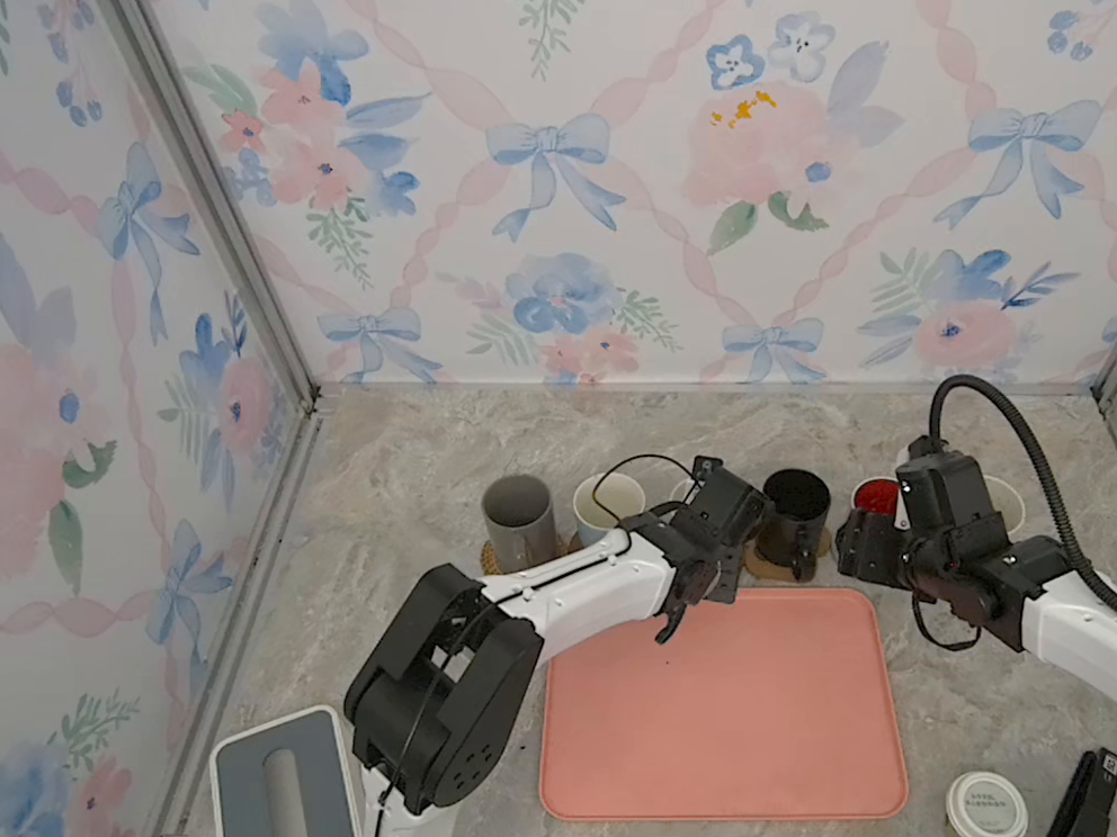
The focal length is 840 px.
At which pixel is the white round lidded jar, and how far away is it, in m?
(986, 811), 0.792 m
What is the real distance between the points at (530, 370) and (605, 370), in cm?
10.9
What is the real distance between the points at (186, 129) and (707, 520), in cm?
72.3
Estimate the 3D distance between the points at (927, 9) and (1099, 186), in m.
0.325
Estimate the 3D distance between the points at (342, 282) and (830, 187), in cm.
64.4
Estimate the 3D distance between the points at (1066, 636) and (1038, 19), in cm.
66.6
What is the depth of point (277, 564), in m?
1.063
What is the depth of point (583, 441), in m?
1.175
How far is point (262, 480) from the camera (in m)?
1.171
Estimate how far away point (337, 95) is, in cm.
93.0
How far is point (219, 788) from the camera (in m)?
0.810
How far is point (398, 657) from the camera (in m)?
0.533
